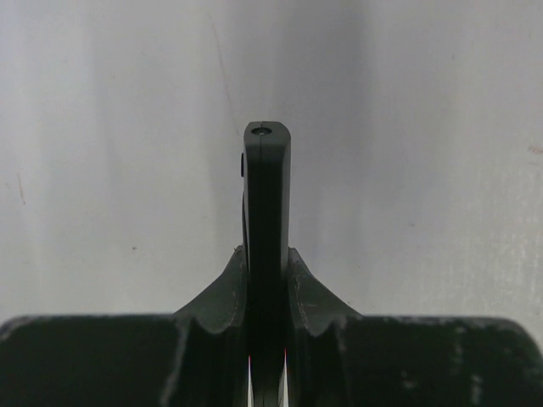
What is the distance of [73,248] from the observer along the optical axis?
0.835ft

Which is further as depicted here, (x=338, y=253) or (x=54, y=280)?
(x=54, y=280)

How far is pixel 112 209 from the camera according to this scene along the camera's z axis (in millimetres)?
230

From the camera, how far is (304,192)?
0.174 m

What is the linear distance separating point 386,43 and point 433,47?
19 mm

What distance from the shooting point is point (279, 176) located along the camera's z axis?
0.089 meters

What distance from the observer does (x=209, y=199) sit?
0.197 meters

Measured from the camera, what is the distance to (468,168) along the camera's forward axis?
0.470ft

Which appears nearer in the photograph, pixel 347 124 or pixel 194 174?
pixel 347 124

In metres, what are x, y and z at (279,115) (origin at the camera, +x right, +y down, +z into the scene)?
(0.003, -0.047, 0.171)

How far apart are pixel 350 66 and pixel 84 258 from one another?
231 mm

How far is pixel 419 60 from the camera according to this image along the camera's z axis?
0.143 metres

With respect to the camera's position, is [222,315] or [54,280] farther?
[54,280]

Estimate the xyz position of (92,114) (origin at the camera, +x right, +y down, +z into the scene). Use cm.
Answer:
(-12.2, -6.1, 22.0)

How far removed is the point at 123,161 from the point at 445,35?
194 millimetres

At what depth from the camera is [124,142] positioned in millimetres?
214

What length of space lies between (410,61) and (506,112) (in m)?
0.044

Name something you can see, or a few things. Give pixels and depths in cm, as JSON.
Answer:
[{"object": "remote control", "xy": [267, 195], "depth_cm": 9.1}]
